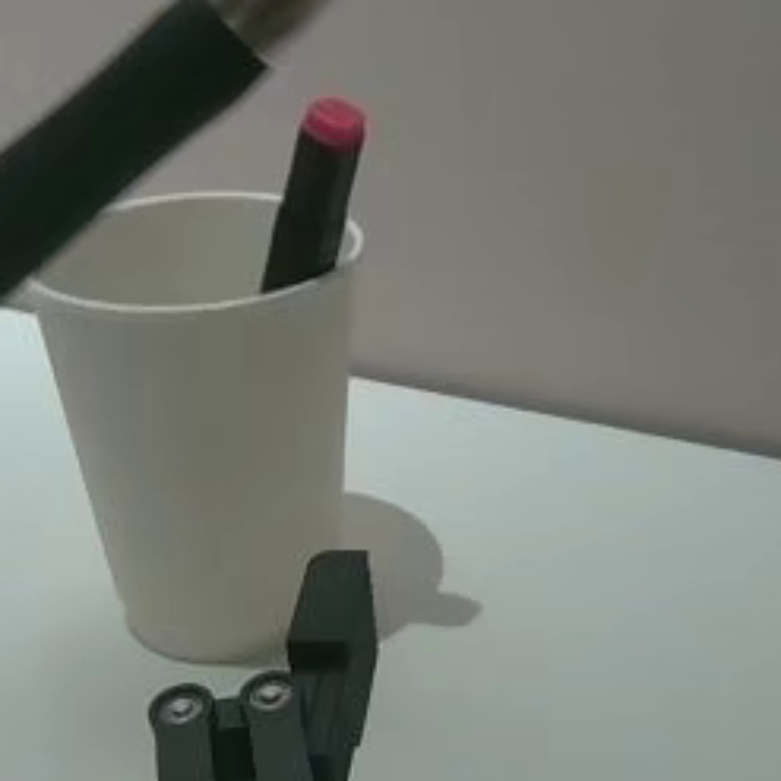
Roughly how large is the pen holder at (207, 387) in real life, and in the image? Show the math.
Actual size ~ 12.8 cm
Edges: (164, 651), (200, 194)
Size in pixels = sqrt((200 - 164)**2 + (651 - 194)**2) = 458 px
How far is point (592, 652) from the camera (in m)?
0.351
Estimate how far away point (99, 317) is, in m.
0.284
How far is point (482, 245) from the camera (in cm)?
47.0
